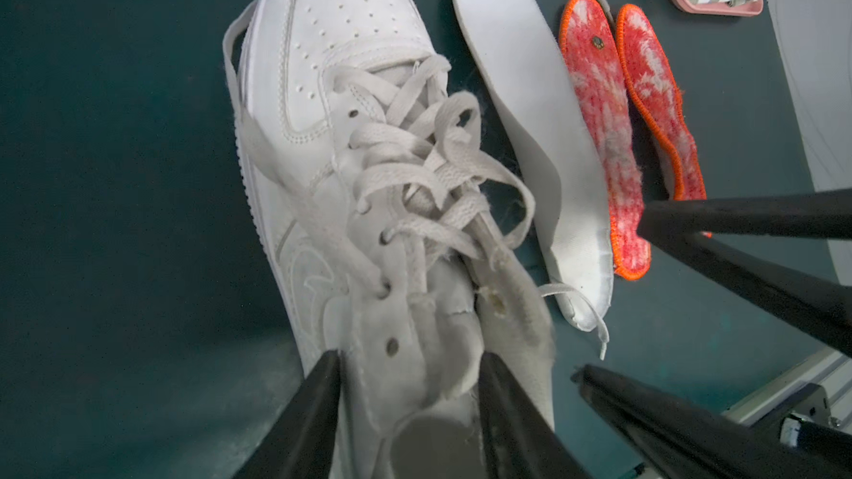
How far forward along the approach axis does the sneaker @ (365,165) sit relative to the gripper's fingertips, in cm?
roughly 3.8 cm
How far should you strafe to line up with the sneaker @ (365,165), in cm?
left 1.5 cm
To have my jaws aim straight at the sneaker @ (365,165), which way in my camera view: up or down?
up
